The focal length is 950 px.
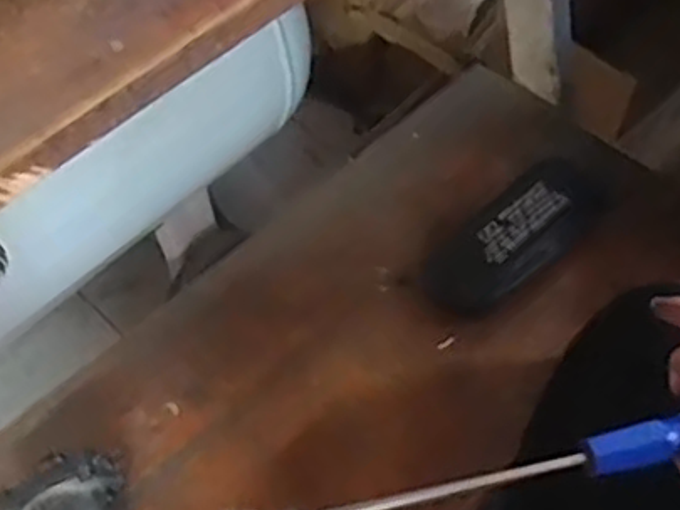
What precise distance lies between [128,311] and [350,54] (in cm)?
44.0

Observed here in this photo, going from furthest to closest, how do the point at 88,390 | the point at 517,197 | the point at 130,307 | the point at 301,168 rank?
the point at 301,168 > the point at 130,307 > the point at 517,197 > the point at 88,390

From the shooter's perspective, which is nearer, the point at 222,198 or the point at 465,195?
the point at 465,195

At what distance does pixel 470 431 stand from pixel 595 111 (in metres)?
0.446

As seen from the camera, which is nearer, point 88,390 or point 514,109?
point 88,390

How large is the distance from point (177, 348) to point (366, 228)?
7.05 inches

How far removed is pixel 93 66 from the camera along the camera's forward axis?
327 mm

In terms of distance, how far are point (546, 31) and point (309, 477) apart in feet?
1.355

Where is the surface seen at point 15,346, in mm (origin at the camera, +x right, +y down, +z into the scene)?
(-393, 111, 1133)

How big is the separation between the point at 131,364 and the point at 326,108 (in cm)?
71.5

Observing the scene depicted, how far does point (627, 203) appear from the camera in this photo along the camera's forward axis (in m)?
0.745

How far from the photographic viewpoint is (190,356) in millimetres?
682

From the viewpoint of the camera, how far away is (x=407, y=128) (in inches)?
32.50

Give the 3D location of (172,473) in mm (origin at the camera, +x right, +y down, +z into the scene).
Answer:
(-112, 147, 627)

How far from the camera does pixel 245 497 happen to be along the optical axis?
2.040 ft

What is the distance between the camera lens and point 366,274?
28.73 inches

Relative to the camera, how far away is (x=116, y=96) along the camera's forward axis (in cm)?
32.4

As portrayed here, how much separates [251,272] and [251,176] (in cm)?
55.2

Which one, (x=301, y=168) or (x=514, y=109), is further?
(x=301, y=168)

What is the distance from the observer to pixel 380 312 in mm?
709

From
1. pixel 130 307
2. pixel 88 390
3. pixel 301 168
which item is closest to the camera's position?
pixel 88 390

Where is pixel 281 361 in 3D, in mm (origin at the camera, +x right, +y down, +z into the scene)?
(-43, 77, 685)

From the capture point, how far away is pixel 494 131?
0.796 meters
